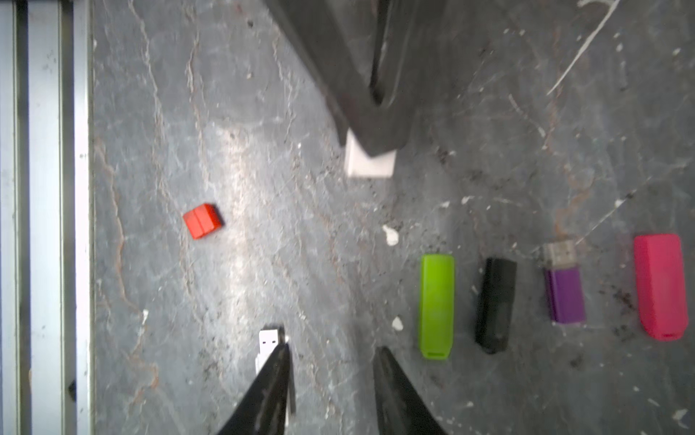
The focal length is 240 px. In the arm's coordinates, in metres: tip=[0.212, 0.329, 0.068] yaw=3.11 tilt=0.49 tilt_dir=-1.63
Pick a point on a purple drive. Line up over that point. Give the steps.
Purple drive: pixel (563, 281)
Spot straight below the gripper: (336, 306)
Gap right in the picture ~ 0.136 m
Gap up in the picture ~ 0.018 m
Picture right, in the arm's axes = (cos(yaw), sin(yaw)) = (cos(3.11), sin(3.11)) = (-1.000, 0.032)
Picture up, in the arm's axes = (-sin(yaw), cos(yaw)) = (-0.032, -1.000)
Move = gap right * picture right + gap up * picture up = 0.136 * (-1.000, 0.032) + 0.018 * (-0.032, -1.000) = (-0.137, -0.014) m
Target = tip + move = (0.212, 0.329) + (-0.137, -0.014) = (0.075, 0.315) m
Distance to move = sqrt((-0.137)**2 + (-0.014)**2) = 0.138 m
Lined up already (within 0.02 m)? 0.138 >= 0.02, so no
